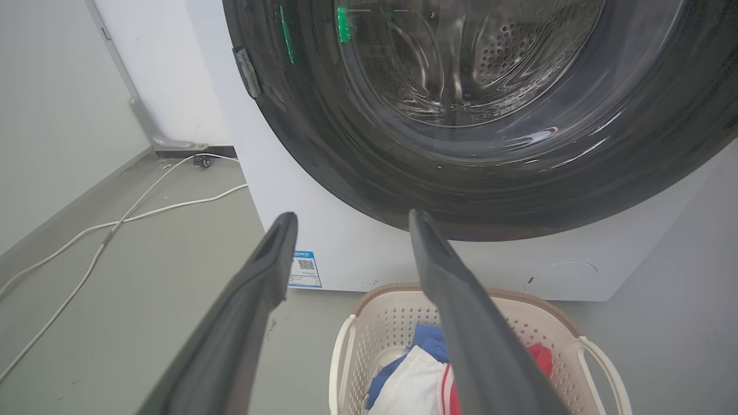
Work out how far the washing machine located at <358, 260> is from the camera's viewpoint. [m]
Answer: 0.485 meters.
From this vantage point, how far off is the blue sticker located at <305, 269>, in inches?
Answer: 20.3 inches.
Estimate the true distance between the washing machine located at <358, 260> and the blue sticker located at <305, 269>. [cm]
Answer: 10.5 centimeters.
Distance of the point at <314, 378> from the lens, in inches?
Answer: 18.0 inches.
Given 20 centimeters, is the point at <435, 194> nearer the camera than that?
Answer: No.
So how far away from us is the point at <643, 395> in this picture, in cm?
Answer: 40.3 centimeters.
